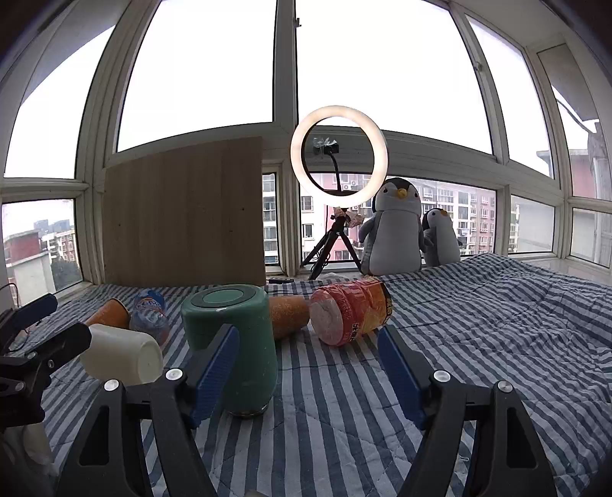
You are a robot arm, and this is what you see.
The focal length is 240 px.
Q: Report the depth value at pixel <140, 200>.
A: 55.8 cm
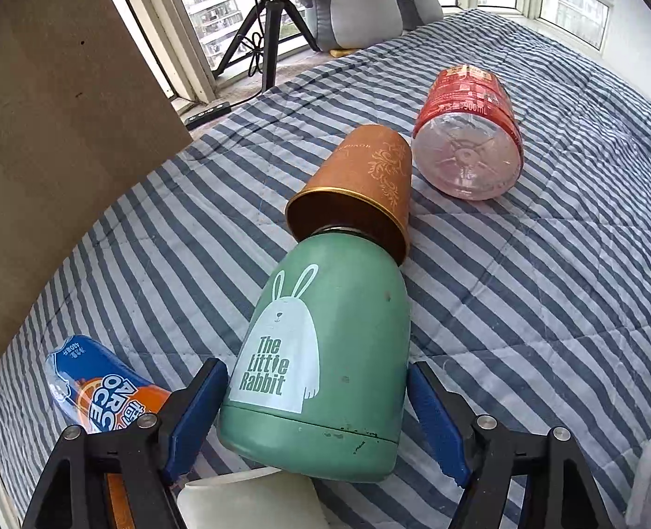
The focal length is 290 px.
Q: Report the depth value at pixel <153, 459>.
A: 5.0 cm
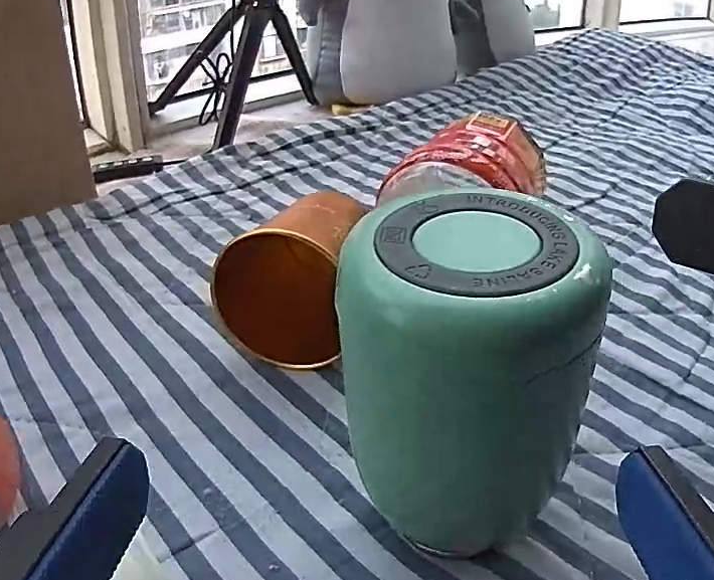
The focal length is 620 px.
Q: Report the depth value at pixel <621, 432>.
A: 25.9 cm
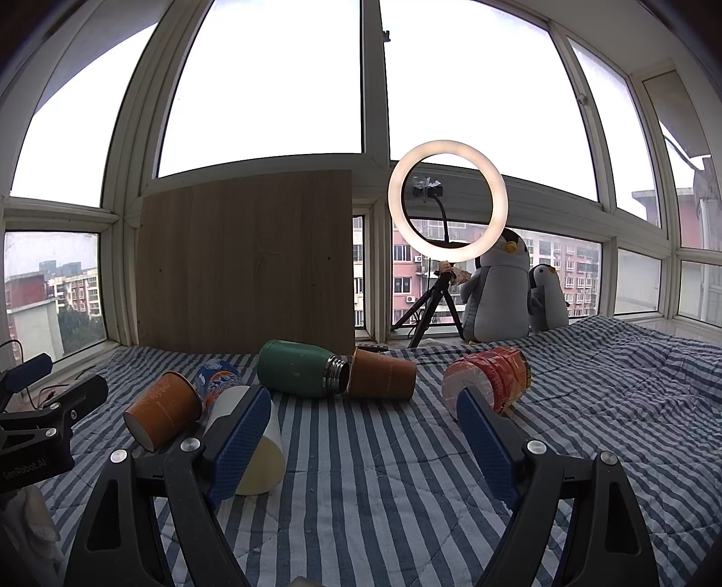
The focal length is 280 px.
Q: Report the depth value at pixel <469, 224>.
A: 63.2 cm
